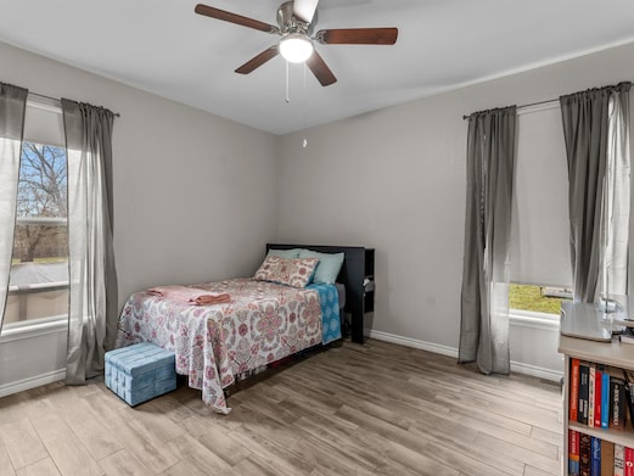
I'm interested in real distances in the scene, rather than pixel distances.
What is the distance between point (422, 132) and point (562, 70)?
3.78 feet

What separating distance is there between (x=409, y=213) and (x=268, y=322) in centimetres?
191

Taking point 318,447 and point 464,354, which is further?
point 464,354

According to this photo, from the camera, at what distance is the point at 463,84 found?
312cm

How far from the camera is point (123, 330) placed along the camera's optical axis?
2810 millimetres

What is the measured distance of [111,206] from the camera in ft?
8.85

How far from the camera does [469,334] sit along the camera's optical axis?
2.98 m

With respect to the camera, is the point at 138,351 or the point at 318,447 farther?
the point at 138,351

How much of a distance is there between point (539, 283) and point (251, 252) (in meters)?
3.13

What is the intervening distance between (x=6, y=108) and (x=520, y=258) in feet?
13.9

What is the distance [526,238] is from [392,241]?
1226mm

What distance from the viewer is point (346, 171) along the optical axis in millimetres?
3919

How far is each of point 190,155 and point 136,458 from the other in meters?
2.81

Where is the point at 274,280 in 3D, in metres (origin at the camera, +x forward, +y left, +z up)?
(3.58, 0.50, -0.49)

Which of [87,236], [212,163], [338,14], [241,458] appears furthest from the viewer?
[212,163]

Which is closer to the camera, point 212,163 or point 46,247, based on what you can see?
point 46,247

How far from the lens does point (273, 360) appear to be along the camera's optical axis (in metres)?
2.64

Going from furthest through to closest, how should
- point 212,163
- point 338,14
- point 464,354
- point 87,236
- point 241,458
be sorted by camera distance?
1. point 212,163
2. point 464,354
3. point 87,236
4. point 338,14
5. point 241,458

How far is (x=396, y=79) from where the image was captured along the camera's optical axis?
2966 millimetres

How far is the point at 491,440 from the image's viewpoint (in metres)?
1.95

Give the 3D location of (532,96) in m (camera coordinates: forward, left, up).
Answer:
(2.81, -1.82, 1.20)

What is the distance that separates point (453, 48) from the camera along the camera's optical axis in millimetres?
2495

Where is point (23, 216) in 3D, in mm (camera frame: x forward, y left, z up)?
(2395, 2353, 175)
